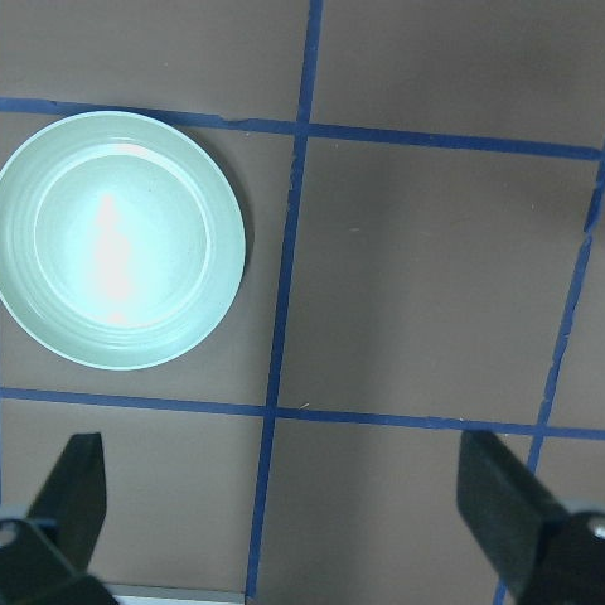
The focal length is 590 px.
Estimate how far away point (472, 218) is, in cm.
46.8
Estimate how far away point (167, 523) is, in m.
0.54
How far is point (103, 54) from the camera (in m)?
0.43
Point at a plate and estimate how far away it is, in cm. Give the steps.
Location: (115, 232)
Opposite edges: (114, 111), (114, 368)
Apparent size = 368 - 111 = 257 px
Real size ≈ 19.8 cm
Depth = focal length · real size / apparent size = 590 · 19.8 / 257 = 45.5 cm
